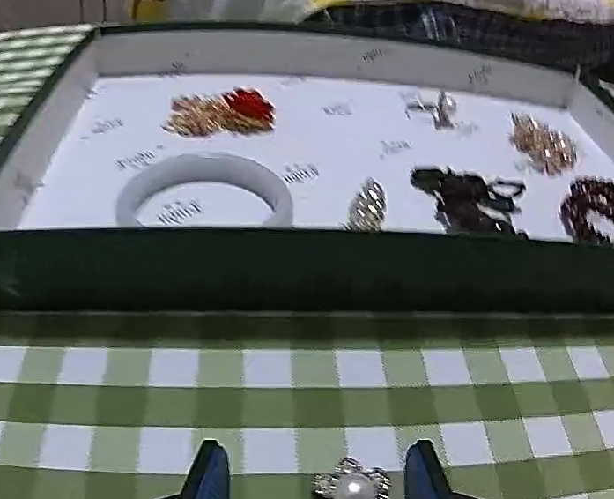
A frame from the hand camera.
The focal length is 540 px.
The camera is separated from the surface at x=13, y=94 by 31 cm.
In camera coordinates, the surface at x=110, y=237 has a depth of 15 cm.
Along the camera's viewing axis, the surface at x=9, y=316 is 17 cm out.
The straight-line distance between the surface at x=313, y=37 and the surface at x=611, y=146 is 20 cm.
Along the camera's viewing axis, the surface at x=313, y=37 is 32 cm out.
